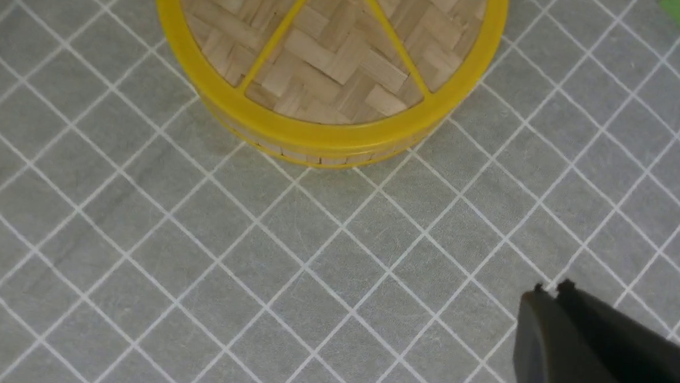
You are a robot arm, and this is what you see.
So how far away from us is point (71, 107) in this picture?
About 15.4 inches.
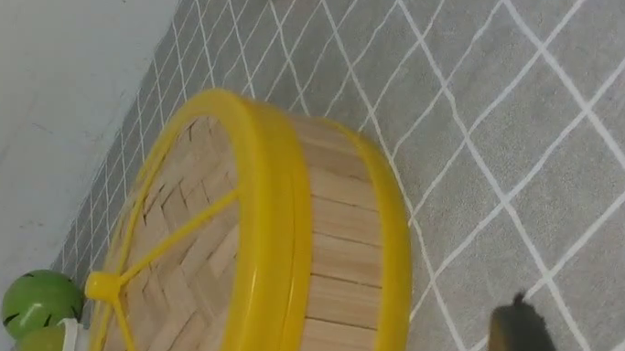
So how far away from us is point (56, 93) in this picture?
About 32.5 inches.
